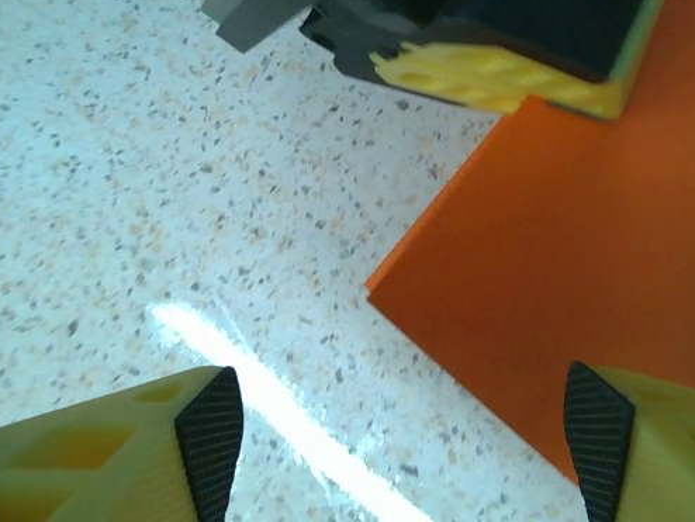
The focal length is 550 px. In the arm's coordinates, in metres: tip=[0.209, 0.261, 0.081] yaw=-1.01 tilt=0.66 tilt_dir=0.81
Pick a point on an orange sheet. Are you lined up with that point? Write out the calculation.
Orange sheet: pixel (657, 199)
Spot straight below the gripper: (450, 348)
Error right in the image ≈ 0.056 m
Error up in the image ≈ 0.040 m
Image right, in the arm's axes = (cos(yaw), sin(yaw)) = (cos(-1.01), sin(-1.01)) = (0.532, -0.847)
Image up, in the arm's axes = (-sin(yaw), cos(yaw)) = (0.847, 0.532)
Move = error right × image right + error up × image up = 0.056 × (0.532, -0.847) + 0.040 × (0.847, 0.532) = (0.064, -0.026) m
Target = tip + move = (0.209, 0.261) + (0.064, -0.026) = (0.273, 0.235) m
Distance to move = √(0.064² + (-0.026)²) = 0.069 m
Lined up (within 0.02 m)? 0.069 ≥ 0.02, so no
